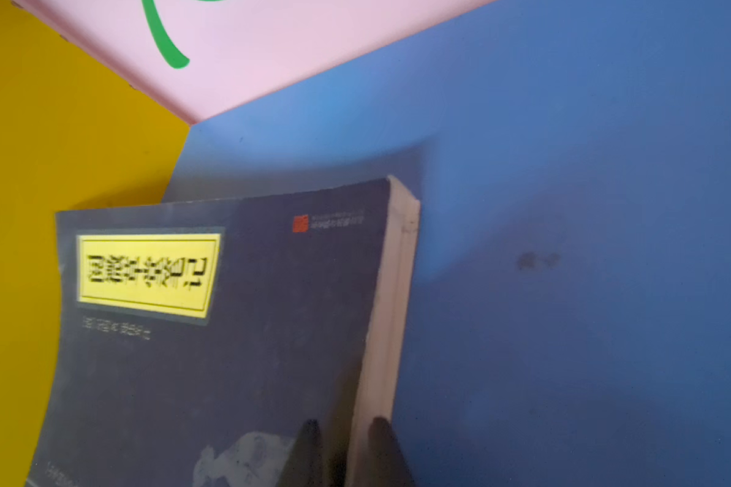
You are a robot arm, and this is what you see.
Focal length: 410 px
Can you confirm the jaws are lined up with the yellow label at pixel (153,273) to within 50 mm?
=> No.
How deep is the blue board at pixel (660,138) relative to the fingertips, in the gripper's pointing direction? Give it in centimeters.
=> 3.4 cm.
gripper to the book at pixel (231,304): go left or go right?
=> Left.
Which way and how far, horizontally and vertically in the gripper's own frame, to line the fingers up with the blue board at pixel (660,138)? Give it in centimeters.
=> Right 7.8 cm, then up 5.7 cm.
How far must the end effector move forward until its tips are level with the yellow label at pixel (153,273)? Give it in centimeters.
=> 7.4 cm.
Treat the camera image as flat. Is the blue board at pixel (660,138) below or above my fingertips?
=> Above.
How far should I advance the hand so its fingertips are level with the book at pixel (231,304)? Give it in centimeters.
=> 4.5 cm.
